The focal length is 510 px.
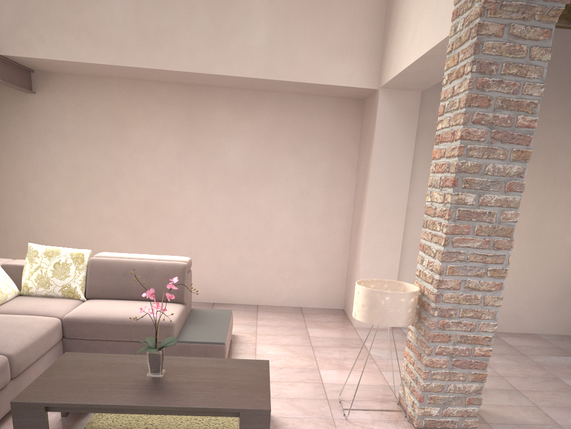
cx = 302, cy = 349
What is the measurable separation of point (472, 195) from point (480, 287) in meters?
0.51

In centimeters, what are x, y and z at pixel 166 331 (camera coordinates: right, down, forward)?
(-98, -13, 364)

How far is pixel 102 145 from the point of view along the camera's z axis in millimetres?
5209

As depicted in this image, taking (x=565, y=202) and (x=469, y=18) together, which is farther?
(x=565, y=202)

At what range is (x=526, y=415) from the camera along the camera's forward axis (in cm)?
344

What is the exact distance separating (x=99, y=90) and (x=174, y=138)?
0.83m

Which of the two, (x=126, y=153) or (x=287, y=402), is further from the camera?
(x=126, y=153)

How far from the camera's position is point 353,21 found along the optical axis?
4.43 metres

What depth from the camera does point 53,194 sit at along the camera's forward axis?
5.32m

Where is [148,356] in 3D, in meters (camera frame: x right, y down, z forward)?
(-0.82, 0.04, 2.68)

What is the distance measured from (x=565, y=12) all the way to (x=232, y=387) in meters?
3.95

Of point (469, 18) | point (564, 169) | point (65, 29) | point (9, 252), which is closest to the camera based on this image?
point (469, 18)

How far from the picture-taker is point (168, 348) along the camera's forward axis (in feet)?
12.1

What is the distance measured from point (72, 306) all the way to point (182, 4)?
2.74m

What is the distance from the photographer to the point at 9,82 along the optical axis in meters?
4.49

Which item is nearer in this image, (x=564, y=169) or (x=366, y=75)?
(x=366, y=75)

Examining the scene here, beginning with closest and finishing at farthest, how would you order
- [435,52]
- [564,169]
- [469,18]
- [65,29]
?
[469,18] < [435,52] < [65,29] < [564,169]

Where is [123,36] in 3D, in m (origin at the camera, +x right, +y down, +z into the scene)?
(-1.53, -2.68, 4.33)

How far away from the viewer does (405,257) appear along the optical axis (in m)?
5.13

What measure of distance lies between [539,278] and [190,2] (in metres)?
4.20

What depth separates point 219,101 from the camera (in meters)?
5.16

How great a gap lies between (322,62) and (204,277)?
248 cm

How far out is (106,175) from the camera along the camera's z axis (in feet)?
17.4
